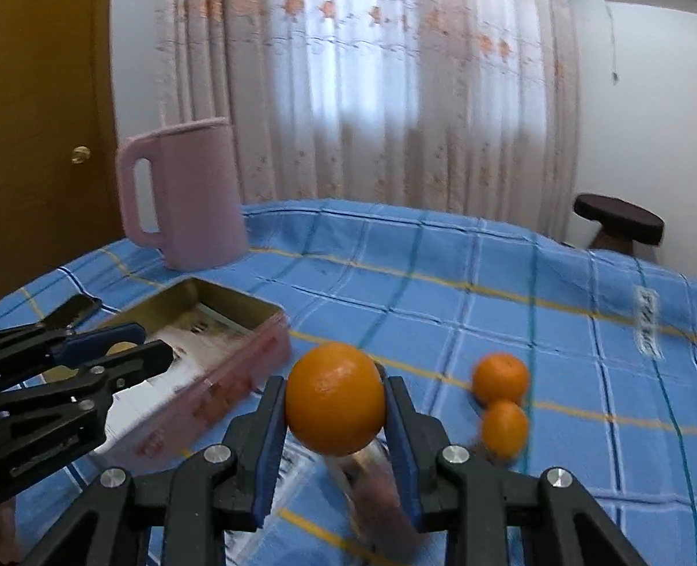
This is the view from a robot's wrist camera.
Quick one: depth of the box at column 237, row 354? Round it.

It's roughly 10 inches from the lens.

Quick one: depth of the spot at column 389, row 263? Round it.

It's roughly 18 inches from the lens.

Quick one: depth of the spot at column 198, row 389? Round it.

It's roughly 9 inches from the lens.

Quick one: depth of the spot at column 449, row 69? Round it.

It's roughly 50 inches from the lens.

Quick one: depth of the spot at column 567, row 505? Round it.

It's roughly 2 inches from the lens.

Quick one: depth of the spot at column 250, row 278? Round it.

It's roughly 18 inches from the lens.

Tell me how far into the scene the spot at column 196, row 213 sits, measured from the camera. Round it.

Looks like 18 inches.

